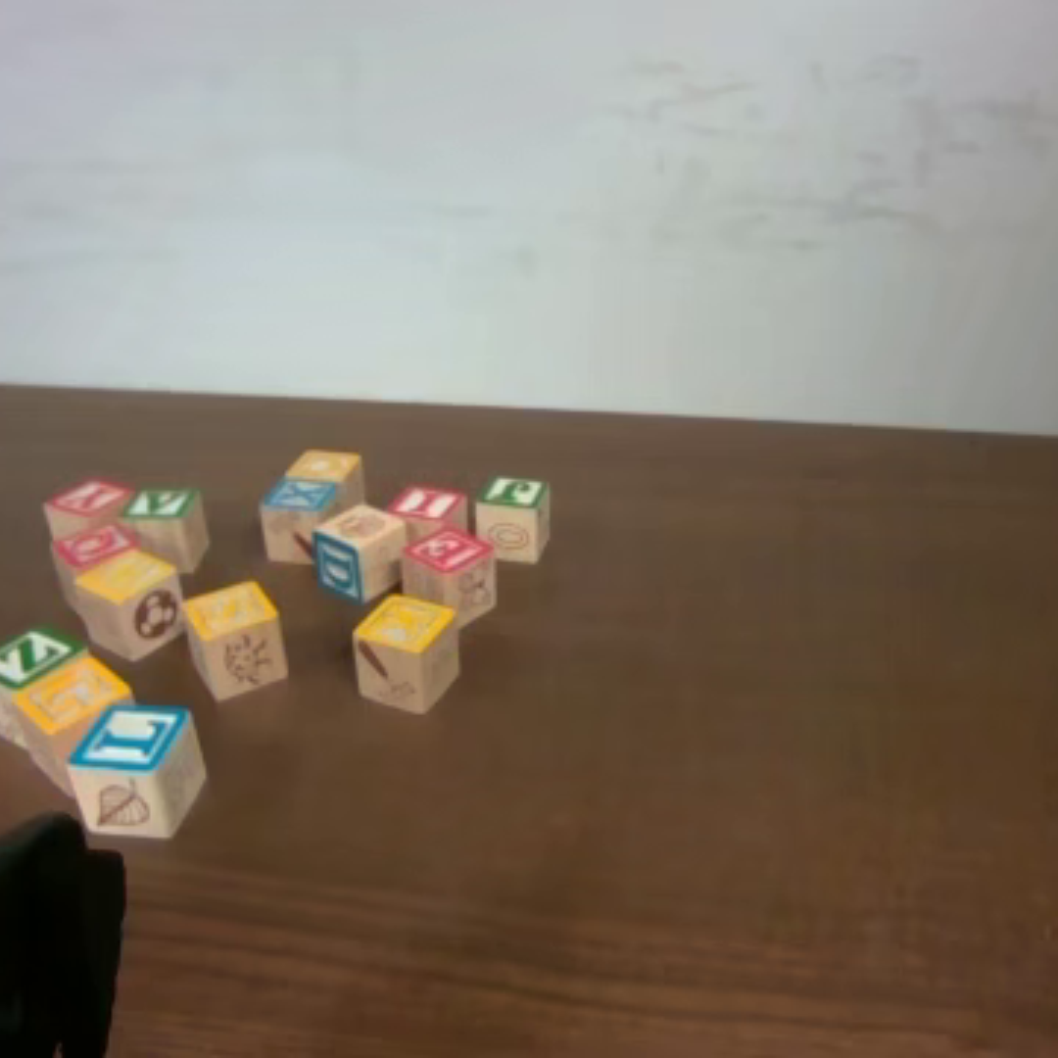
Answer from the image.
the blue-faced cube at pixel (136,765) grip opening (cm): 4.3
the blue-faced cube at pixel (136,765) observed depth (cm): 30.0
